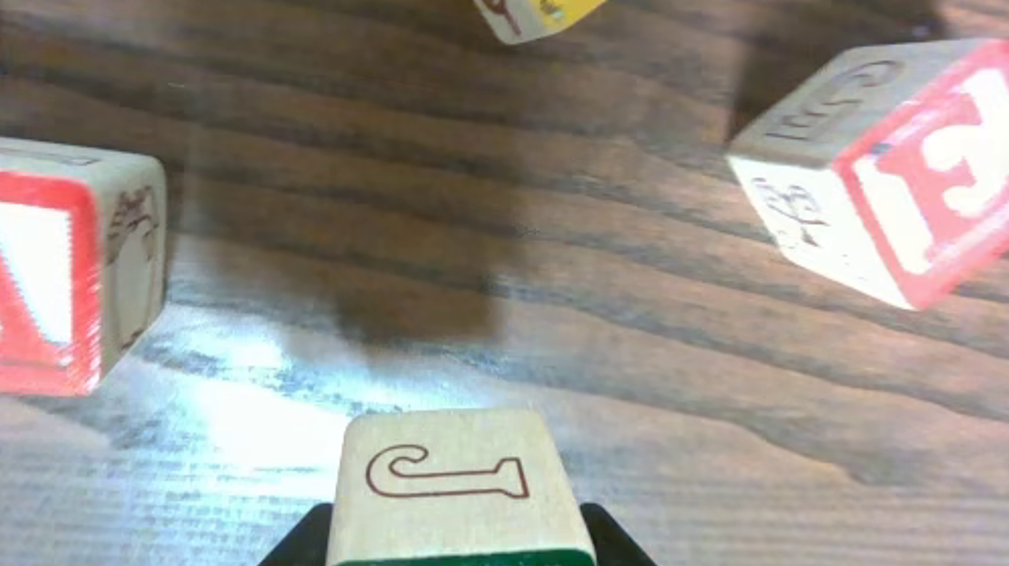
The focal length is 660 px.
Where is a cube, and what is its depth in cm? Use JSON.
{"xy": [902, 170], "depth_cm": 9.5}
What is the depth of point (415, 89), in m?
0.112
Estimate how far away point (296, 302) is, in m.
0.122
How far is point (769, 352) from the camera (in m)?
0.138
